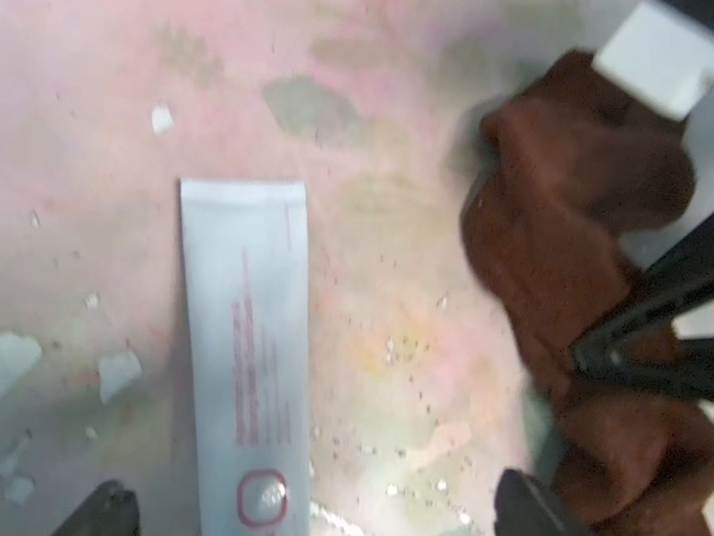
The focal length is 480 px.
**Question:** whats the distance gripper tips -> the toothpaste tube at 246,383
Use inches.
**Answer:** Approximately 3.0 inches

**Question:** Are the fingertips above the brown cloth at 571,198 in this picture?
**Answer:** No

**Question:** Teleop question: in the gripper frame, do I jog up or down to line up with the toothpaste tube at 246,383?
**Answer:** Down

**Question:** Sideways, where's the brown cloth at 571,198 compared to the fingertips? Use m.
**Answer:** 0.103 meters to the right

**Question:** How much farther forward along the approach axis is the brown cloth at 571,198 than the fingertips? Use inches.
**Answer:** Approximately 4.4 inches

